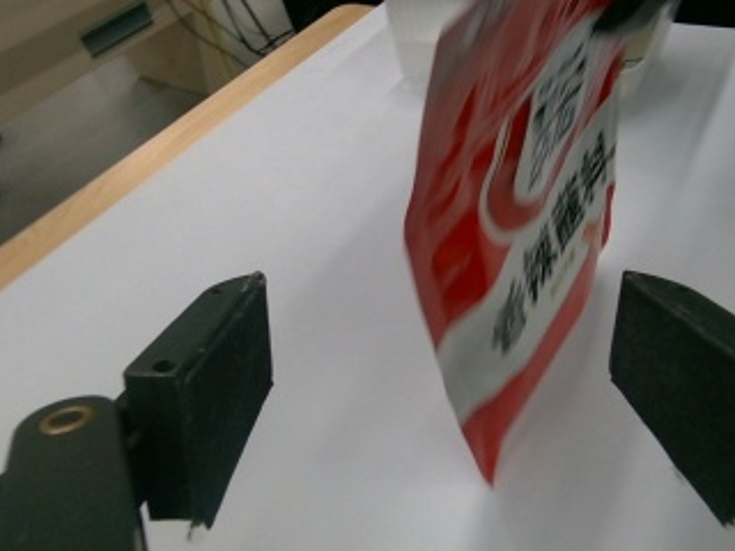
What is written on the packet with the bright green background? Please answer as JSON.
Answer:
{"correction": "The packet is red and white, not bright green", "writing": "dark characters that look Chinese, partly blurred"}
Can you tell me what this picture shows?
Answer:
A red and white packet with dark printed characters is upright above a white tabletop, between the two black jaws of a gripper.
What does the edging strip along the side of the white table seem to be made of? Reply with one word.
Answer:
Wood
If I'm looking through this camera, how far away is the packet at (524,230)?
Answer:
The packet at (524,230) sits about 17.0 cm away.
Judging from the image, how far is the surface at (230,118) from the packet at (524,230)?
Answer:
About 40.5 cm apart.
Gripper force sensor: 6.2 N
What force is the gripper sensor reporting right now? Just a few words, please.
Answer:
6.2 N
